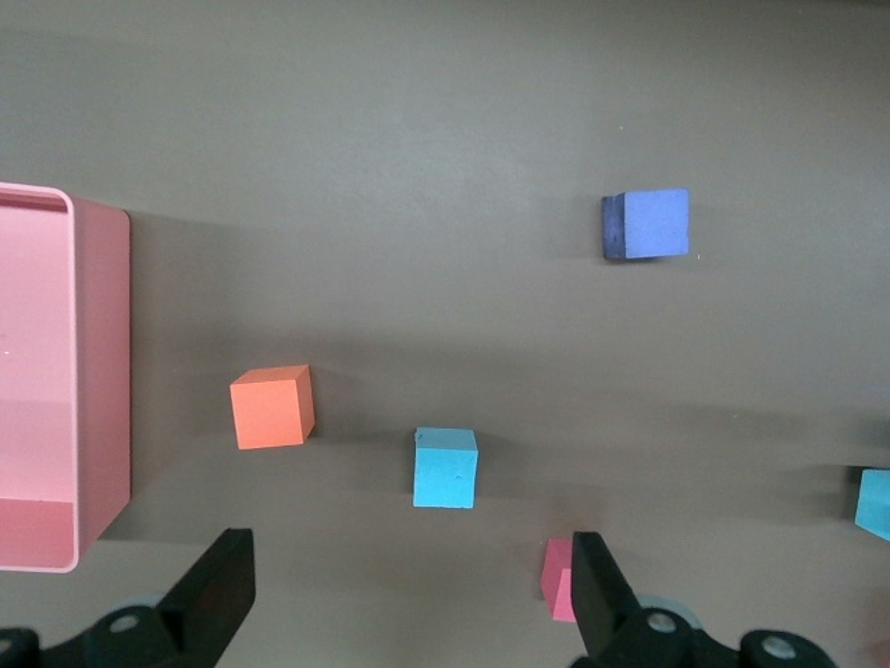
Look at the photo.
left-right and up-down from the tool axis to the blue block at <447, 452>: 0.3 in to the right / 2.9 in down
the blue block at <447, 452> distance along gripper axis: 13.3 in
